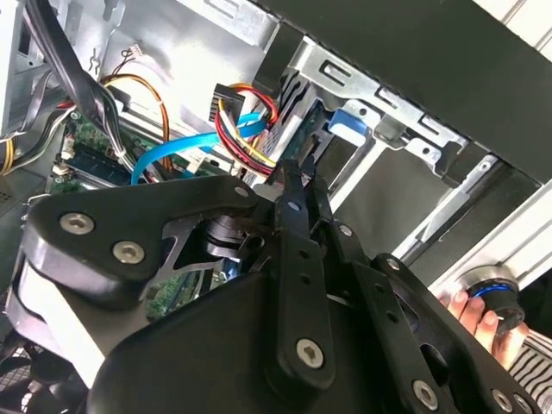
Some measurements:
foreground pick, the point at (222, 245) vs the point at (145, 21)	point at (222, 245)
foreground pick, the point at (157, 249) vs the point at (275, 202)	point at (157, 249)
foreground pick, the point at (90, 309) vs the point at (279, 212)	point at (90, 309)
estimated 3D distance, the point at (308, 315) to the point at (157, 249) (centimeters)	3.5
